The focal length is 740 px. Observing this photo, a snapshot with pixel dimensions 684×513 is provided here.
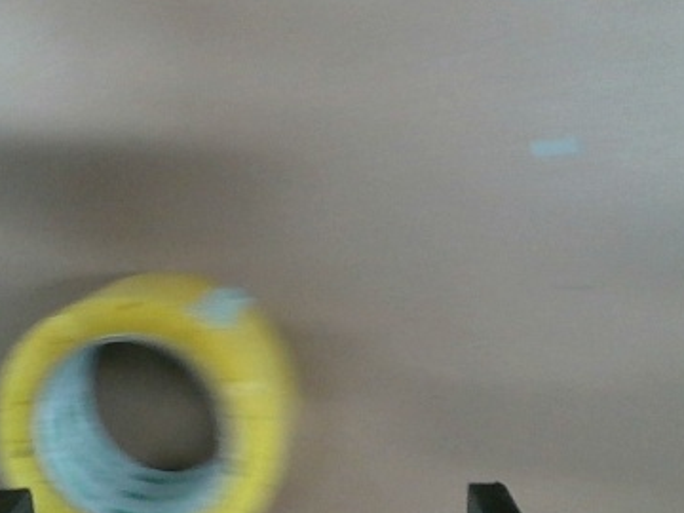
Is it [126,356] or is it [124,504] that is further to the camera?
[126,356]

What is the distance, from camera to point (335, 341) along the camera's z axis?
1.028 feet

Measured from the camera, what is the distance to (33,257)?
1.037ft

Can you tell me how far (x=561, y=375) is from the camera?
313 mm

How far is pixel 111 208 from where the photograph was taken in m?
0.310

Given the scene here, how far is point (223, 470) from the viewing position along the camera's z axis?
28.2 centimetres

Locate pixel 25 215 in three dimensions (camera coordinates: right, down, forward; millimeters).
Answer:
(-138, -18, 313)

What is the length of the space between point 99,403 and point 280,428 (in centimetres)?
9.3

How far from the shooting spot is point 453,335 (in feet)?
1.023

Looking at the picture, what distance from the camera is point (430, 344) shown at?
31.2cm

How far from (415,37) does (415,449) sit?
0.173 m

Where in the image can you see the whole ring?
[147,420]

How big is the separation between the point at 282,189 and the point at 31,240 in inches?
4.47

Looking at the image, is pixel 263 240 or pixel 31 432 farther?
pixel 263 240

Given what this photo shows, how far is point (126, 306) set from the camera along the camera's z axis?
261 mm

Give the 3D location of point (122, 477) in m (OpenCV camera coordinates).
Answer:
(-0.093, 0.093, 0.308)

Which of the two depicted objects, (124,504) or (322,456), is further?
(322,456)

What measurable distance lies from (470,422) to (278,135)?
0.478 ft
